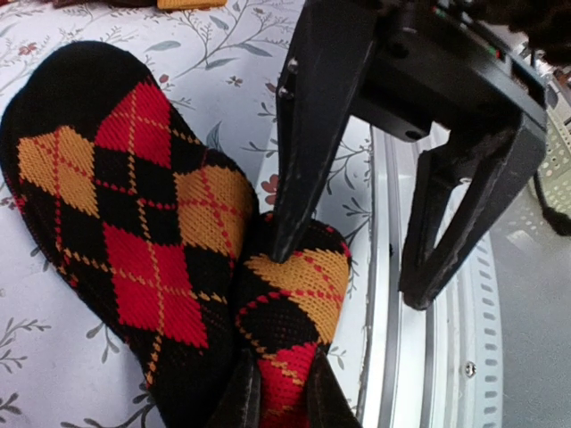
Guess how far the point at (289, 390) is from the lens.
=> 7.3 cm
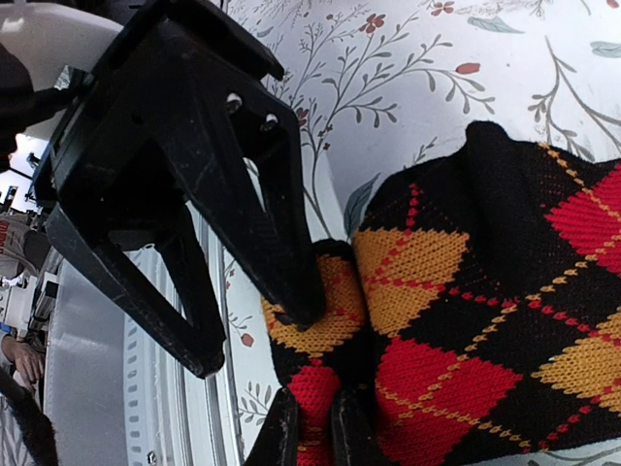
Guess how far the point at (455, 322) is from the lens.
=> 7.7 cm
